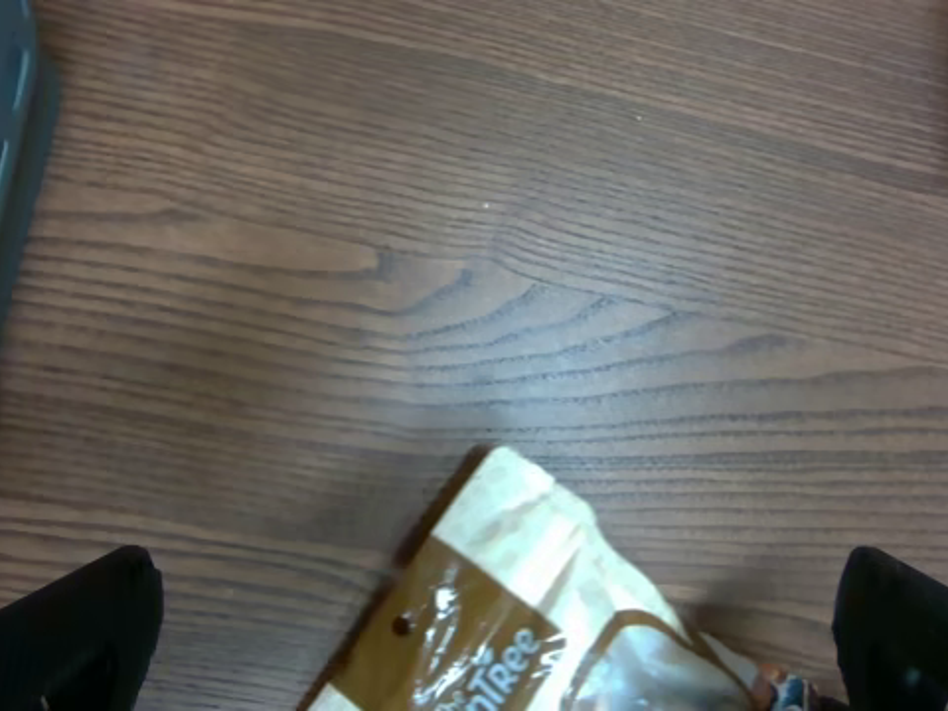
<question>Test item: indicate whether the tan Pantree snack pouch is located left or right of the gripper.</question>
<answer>Right.</answer>
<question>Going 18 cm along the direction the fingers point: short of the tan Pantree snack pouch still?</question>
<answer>No.</answer>
